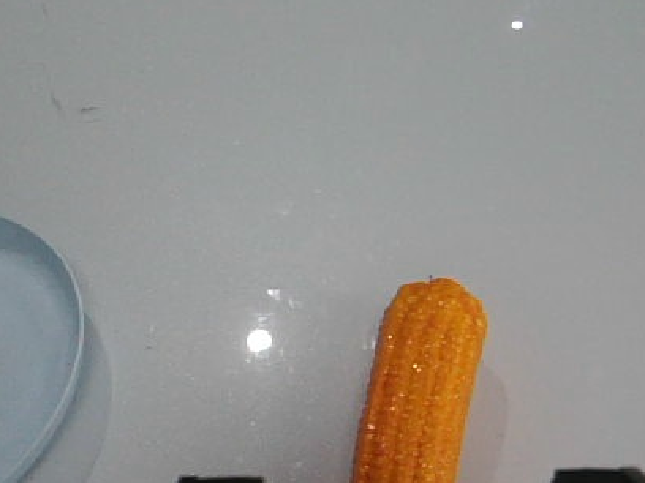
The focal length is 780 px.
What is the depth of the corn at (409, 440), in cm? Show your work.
Real size ~ 4.1 cm
Edges: (359, 430), (459, 450)
Size in pixels = sqrt((459 - 359)**2 + (450 - 430)**2) = 102 px
Distance from the camera = focal length * real size / size in pixels = 780 * 4.1 / 102 = 31.4 cm
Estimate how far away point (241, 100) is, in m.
0.464
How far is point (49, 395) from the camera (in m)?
0.361
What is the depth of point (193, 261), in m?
0.401
